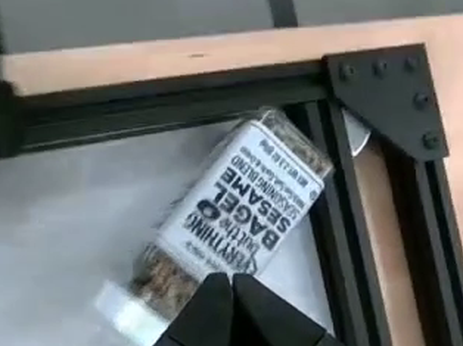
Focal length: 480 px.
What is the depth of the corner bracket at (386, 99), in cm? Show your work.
Physical size ~ 4.9 cm
Opposite edges: (375, 50), (397, 148)
Size in pixels = sqrt((397 - 375)**2 + (148 - 50)**2) = 100 px
Distance = focal length * physical size / size in pixels = 480 * 4.9 / 100 = 23.5 cm
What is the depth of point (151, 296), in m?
0.178
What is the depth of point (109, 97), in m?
0.199
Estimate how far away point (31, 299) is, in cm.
20.4
